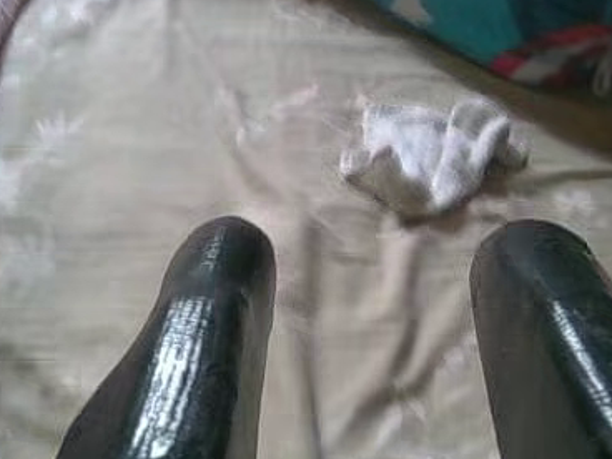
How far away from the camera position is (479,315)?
103 mm

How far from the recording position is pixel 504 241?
0.308 feet

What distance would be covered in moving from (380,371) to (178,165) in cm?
27.5

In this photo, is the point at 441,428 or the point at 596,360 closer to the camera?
the point at 596,360

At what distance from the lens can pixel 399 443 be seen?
441 millimetres

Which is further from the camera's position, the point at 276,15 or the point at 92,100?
the point at 276,15

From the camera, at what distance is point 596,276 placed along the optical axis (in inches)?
3.21

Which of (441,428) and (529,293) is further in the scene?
(441,428)

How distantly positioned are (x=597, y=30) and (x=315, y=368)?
0.476 meters

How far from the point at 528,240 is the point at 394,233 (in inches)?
19.83

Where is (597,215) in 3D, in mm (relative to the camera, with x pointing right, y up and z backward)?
(278, 13, -628)

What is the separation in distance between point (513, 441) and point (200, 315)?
43 mm

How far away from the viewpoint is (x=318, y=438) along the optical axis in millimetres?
434

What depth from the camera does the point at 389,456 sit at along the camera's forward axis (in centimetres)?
43.3

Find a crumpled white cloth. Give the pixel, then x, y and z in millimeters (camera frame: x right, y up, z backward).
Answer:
[436, 153], at (126, 73, -645)

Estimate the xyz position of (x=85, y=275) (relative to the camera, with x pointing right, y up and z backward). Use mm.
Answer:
(-170, -35, -520)

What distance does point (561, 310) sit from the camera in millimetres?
74

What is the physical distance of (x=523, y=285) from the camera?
8.2 cm
